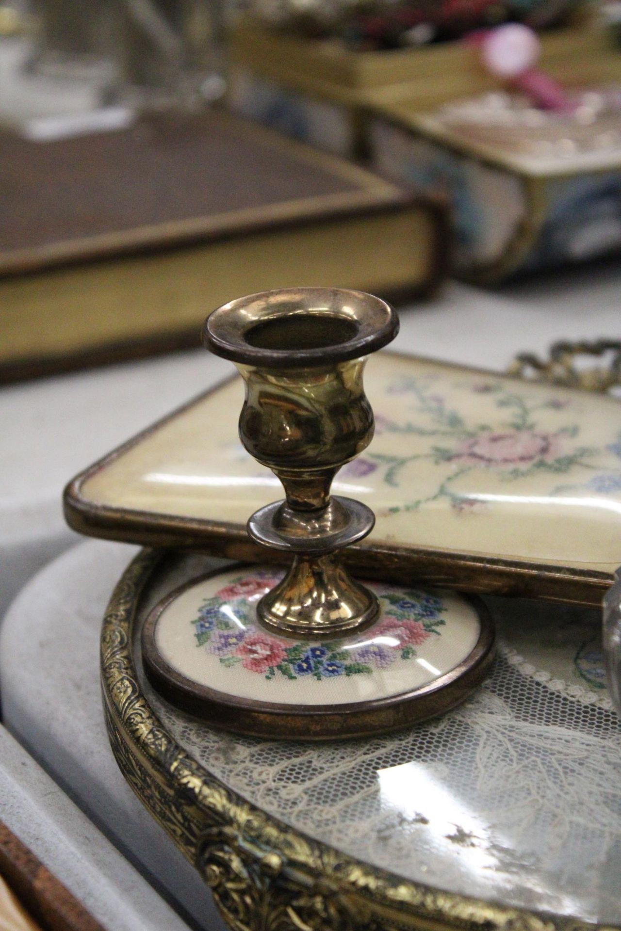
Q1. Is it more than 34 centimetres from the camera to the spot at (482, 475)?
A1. Yes.

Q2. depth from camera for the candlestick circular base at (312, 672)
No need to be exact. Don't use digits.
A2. Thirty-eight centimetres.

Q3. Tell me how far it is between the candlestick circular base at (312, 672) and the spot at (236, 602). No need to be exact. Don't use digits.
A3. Four centimetres.

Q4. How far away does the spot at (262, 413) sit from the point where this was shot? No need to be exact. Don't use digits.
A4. Thirty-six centimetres.

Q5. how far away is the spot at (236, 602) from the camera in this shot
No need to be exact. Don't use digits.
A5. Forty centimetres.

